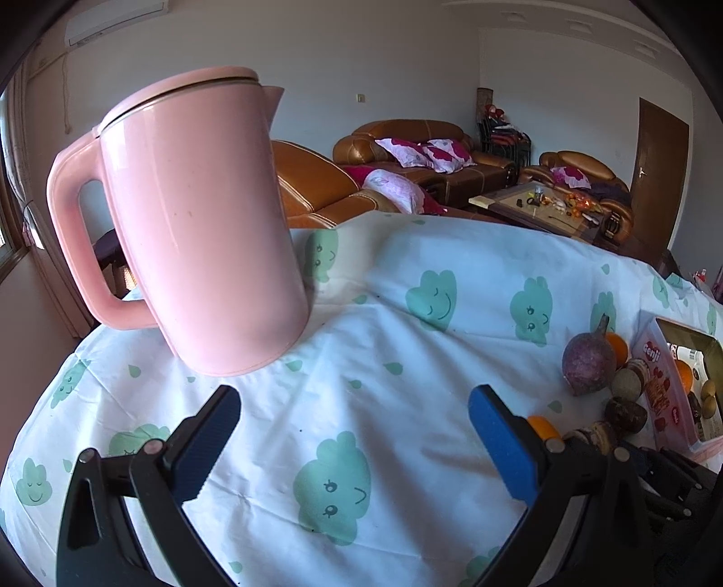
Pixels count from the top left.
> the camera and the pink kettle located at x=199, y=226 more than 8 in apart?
No
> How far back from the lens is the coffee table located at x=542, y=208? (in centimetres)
139.1 cm or so.
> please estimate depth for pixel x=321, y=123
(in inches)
80.7 in, roughly.
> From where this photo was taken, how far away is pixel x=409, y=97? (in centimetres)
Maybe 242.0 cm.
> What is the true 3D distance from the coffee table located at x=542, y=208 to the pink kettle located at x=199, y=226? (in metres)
Around 1.911 m, point to point.
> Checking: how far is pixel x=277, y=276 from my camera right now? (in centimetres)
That's 20.3 cm.
